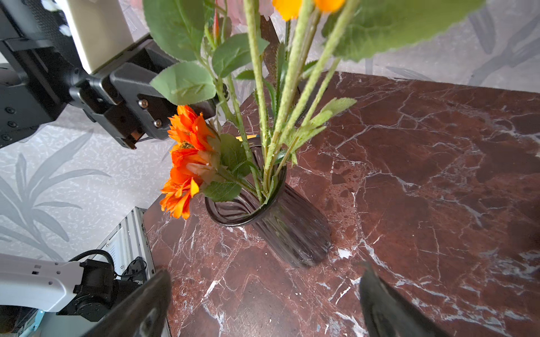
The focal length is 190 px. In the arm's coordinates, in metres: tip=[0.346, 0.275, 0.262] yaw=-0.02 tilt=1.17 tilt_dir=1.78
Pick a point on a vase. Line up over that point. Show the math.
Vase: at (289, 222)
Going straight down, the gripper lands at: (345, 310)
Error right in the picture ≈ -0.026 m
Error up in the picture ≈ 0.074 m
Picture right, in the arm's axes = (cos(yaw), sin(yaw)) = (cos(-0.02), sin(-0.02)) = (1.000, -0.020)
Picture up, in the arm's axes = (-sin(yaw), cos(yaw)) = (0.020, 1.000)
Move = error right · picture right + error up · picture up = -0.026 · (1.000, -0.020) + 0.074 · (0.020, 1.000) = (-0.025, 0.075) m
Goal = tip + move = (0.346, 0.275) + (-0.025, 0.075) = (0.321, 0.350) m
Length of the move = √((-0.025)² + 0.075²) = 0.079 m
Lined up to begin with (within 0.02 m)? 0.079 ≥ 0.02, so no
